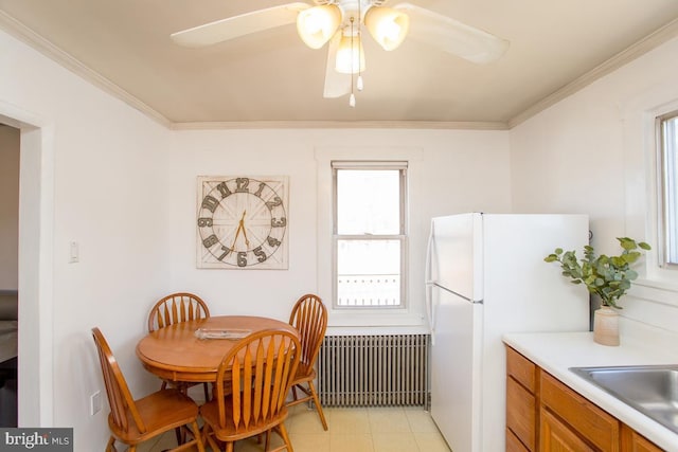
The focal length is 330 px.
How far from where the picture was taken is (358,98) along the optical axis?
7.68ft

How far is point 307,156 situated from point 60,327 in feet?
6.51

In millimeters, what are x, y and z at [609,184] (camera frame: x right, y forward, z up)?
(1528, 1867, 233)

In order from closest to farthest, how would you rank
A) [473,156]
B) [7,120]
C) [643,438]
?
[643,438], [7,120], [473,156]

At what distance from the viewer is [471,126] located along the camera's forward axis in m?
2.84

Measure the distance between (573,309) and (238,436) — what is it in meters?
1.94

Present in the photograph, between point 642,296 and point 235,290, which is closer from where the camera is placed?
point 642,296

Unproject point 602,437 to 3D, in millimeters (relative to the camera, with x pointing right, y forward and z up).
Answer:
(930, 1169, -749)

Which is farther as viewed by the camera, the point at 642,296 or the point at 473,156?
the point at 473,156

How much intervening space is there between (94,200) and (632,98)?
304 cm

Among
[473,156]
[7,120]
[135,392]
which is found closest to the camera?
[7,120]

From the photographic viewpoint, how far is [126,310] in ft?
7.45

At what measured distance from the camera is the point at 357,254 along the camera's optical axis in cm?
294

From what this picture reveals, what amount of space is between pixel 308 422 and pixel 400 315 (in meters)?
1.10

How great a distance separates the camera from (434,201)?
286 cm

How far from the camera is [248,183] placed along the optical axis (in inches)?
111

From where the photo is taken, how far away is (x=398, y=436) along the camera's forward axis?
7.67 ft

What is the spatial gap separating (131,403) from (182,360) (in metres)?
0.28

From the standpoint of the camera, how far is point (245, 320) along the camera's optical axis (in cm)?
257

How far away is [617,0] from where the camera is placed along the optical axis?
1.32 meters

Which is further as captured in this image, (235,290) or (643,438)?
(235,290)

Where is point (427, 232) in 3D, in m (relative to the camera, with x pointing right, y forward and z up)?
(0.76, 2.84, -0.05)

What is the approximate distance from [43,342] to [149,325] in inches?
31.5
